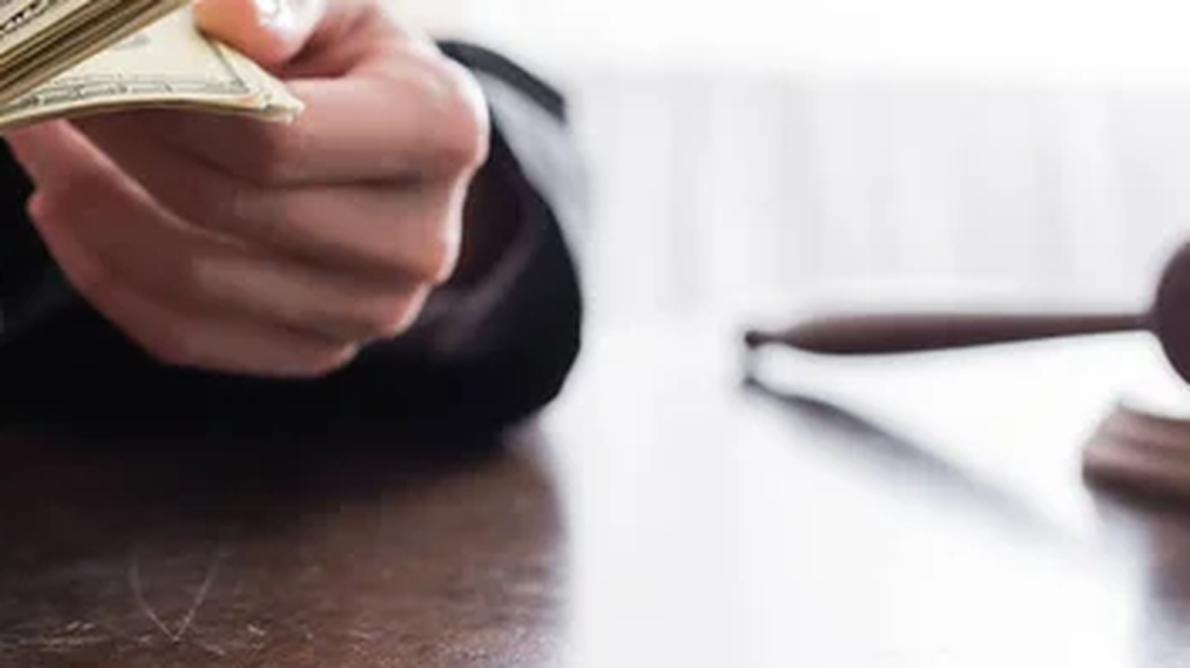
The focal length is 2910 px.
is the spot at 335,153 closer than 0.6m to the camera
no
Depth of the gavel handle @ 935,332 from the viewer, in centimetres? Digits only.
83.7
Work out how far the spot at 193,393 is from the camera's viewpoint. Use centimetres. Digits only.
84.0
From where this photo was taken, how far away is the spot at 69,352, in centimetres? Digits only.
84.5
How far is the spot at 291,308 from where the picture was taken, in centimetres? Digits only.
74.6
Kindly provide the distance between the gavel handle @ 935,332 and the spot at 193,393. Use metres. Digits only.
0.214
